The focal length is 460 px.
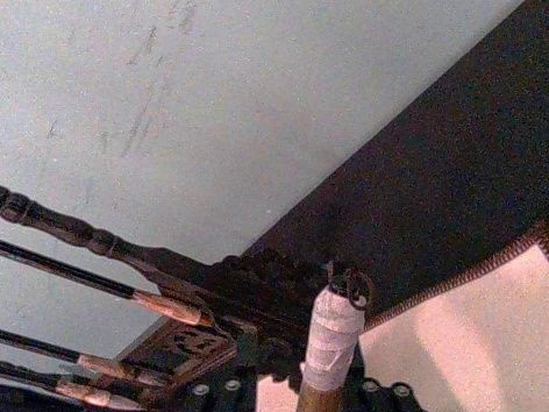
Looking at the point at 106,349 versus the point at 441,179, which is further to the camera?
the point at 106,349

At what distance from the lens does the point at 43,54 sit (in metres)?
0.335

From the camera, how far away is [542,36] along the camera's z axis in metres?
0.252

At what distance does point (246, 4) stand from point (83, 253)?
1.224 ft

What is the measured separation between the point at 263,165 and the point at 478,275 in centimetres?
22.9

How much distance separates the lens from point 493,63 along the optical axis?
0.277 metres

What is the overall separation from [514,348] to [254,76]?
24.4 cm

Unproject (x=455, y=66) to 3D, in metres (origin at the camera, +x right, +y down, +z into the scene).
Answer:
(0.123, -0.095, 0.309)

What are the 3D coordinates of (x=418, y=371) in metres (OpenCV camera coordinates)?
(0.073, 0.085, 0.233)

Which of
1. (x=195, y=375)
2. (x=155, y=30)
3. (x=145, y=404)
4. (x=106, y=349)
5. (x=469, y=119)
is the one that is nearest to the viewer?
(x=469, y=119)

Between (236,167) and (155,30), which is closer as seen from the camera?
(155,30)

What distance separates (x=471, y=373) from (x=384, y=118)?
0.213 m

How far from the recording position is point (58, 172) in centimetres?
43.4

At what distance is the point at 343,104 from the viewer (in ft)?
1.162

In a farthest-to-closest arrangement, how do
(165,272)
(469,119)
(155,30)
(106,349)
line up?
1. (106,349)
2. (155,30)
3. (469,119)
4. (165,272)

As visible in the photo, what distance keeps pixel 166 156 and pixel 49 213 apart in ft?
0.669

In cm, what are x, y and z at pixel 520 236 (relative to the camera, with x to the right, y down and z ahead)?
(11.6, 1.5, 21.5)

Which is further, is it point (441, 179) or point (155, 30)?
point (155, 30)

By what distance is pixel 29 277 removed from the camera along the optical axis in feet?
1.974

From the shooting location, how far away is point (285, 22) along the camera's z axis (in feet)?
1.002

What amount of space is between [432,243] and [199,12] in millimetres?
210

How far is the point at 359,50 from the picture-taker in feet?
1.043

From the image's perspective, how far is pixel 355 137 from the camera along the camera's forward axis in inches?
14.95
